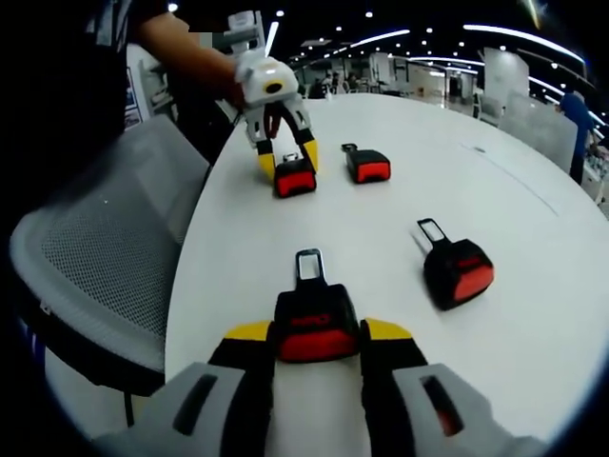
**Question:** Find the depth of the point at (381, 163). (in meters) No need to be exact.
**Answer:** About 0.23 m from the camera.

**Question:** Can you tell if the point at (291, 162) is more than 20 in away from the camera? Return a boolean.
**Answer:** False

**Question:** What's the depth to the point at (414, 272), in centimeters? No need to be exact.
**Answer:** Roughly 15 cm from the viewpoint.

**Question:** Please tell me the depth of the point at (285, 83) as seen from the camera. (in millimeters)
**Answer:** Roughly 205 mm from the viewpoint.

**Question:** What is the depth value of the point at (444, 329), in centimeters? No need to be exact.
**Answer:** That's 11 cm.

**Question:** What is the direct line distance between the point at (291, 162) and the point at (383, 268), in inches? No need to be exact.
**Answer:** It's about 8 in.

